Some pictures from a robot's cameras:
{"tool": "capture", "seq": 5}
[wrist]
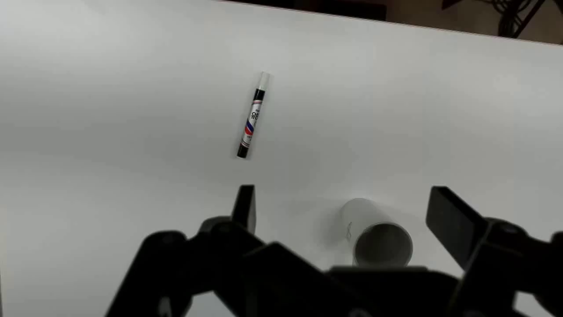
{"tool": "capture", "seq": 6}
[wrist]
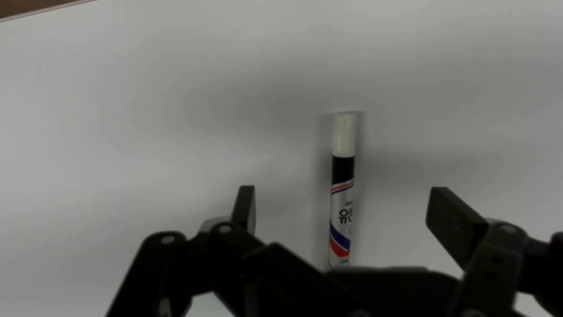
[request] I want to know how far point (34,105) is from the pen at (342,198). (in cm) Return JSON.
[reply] {"estimate_cm": 21.6}
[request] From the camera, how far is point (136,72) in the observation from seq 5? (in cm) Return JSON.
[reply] {"estimate_cm": 51.2}
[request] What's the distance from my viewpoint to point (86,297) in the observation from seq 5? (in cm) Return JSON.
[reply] {"estimate_cm": 59.0}
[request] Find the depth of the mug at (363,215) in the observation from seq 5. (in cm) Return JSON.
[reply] {"estimate_cm": 47.9}
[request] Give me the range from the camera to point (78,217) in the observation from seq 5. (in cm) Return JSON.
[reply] {"estimate_cm": 55.8}
